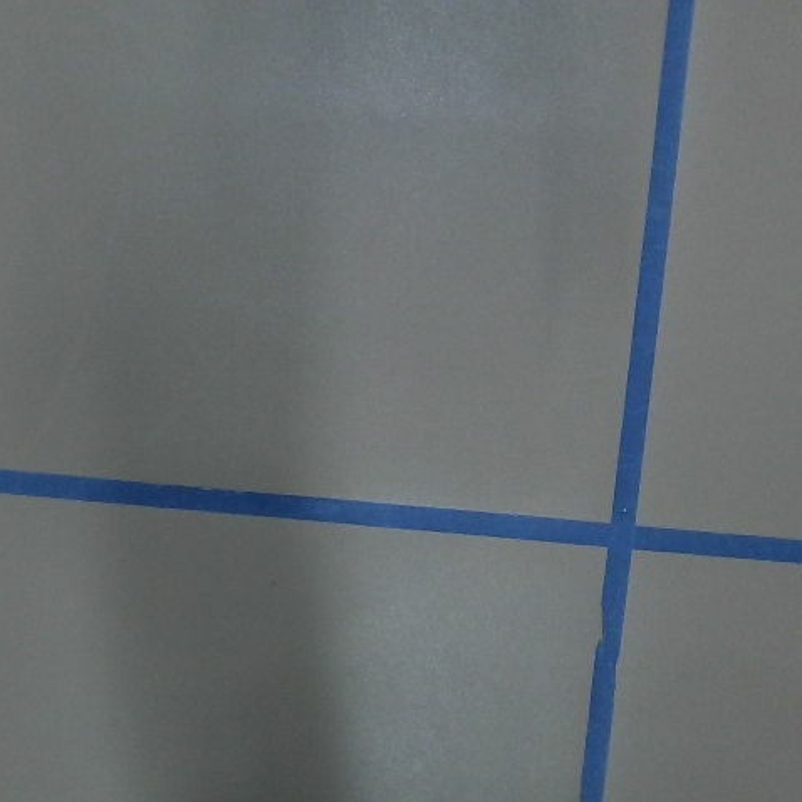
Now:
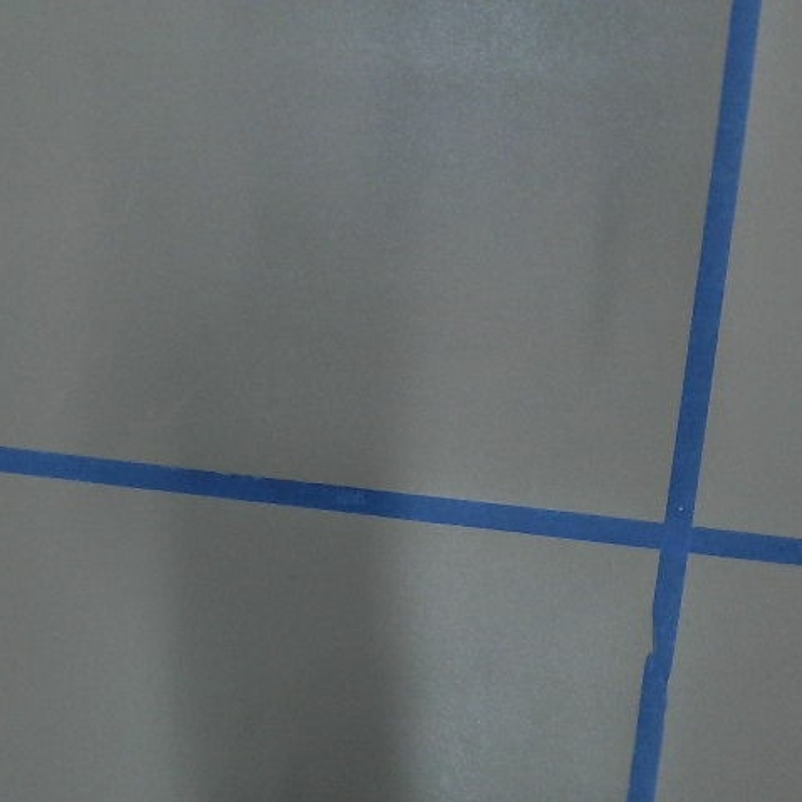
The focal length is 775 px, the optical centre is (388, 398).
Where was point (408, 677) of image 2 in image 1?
[382, 670]
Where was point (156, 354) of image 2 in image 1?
[141, 378]
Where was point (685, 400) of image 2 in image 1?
[627, 412]
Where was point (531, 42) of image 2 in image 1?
[484, 90]
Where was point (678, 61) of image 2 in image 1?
[616, 107]
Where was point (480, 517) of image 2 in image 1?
[446, 522]
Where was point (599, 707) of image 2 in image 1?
[556, 691]
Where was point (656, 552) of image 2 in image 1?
[604, 550]
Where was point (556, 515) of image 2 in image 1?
[514, 519]
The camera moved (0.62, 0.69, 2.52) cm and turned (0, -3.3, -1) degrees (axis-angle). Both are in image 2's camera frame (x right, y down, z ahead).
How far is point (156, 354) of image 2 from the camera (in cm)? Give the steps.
Match in image 1: (141, 378)
Lens distortion: small
Corrected for the turn = (141, 378) rotated by (0, 3.3, 1) degrees = (190, 374)
Disparity in x = 190 - 156 = 34 px
Pixels from centre = 190 - 388 = -198 px
Depth = (focal length · move right - pixels from centre · move ahead) / disparity = (775 · 0.62 - (-198) · 2.52) / 34 = (480.5 - (-498.96)) / 34 = 979.46 / 34 = 28.8 cm
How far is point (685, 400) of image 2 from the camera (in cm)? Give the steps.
Match in image 1: (627, 412)
Lens distortion: small
Corrected for the turn = (627, 412) rotated by (0, 3.3, 1) degrees = (677, 417)
Disparity in y = 417 - 400 = 17 px
Pixels from centre = 417 - 398 = 19 px
Depth = (focal length · move down - pixels from centre · move ahead) / disparity = (775 · 0.69 - 19 · 2.52) / 17 = (534.75 - 47.88) / 17 = 486.87 / 17 = 28.6 cm
